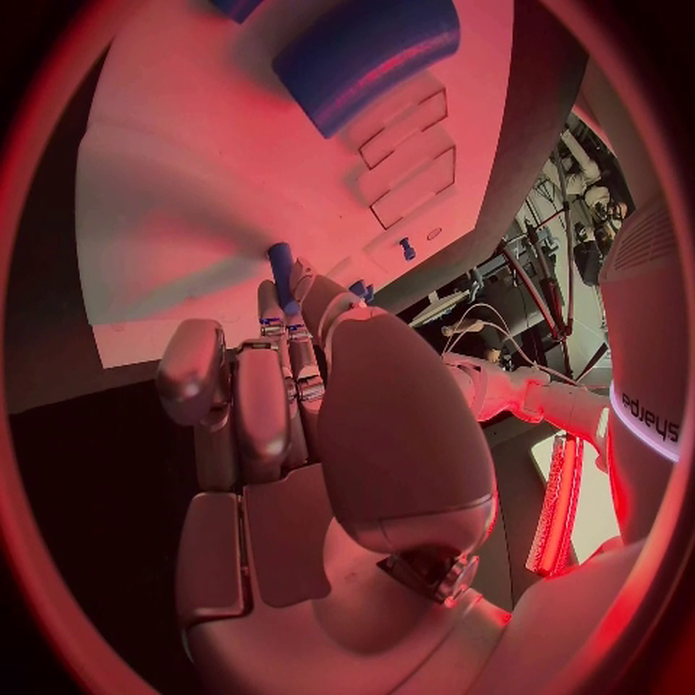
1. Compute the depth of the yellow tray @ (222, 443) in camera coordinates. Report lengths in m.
I can't answer that: there isn't a yellow tray in the photo.
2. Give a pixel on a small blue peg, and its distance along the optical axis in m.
(281, 264), 0.124m
